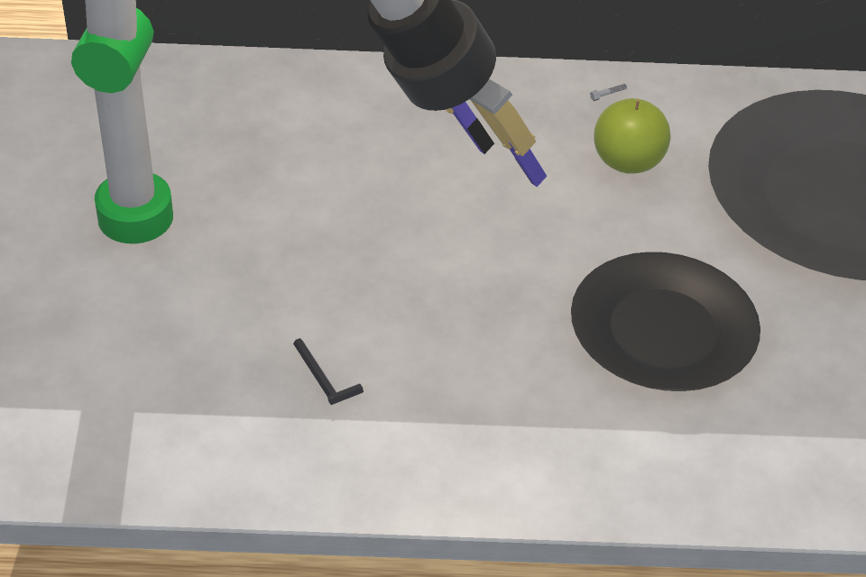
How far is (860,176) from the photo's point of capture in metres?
1.548

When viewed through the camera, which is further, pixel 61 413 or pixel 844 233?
pixel 844 233

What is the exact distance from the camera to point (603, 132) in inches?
59.52

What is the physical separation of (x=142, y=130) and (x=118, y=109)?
3.7cm

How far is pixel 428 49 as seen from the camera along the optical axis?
1179mm

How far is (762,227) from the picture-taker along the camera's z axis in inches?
58.26

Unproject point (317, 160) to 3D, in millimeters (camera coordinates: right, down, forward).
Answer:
(-111, -123, 1542)

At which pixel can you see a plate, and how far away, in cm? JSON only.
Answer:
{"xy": [666, 321], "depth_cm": 140.8}

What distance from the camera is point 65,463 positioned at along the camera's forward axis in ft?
4.209

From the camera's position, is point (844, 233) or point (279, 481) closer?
point (279, 481)

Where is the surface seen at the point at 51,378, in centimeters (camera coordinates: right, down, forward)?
(-31.7, 7.5, 134.3)

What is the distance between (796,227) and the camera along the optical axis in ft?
4.908

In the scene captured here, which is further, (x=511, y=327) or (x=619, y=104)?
(x=619, y=104)

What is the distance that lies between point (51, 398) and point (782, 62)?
1.113 meters

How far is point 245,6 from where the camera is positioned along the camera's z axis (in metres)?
2.003

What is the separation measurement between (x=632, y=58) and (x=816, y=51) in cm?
23.1

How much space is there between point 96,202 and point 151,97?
19.0cm

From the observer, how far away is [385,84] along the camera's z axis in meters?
1.624
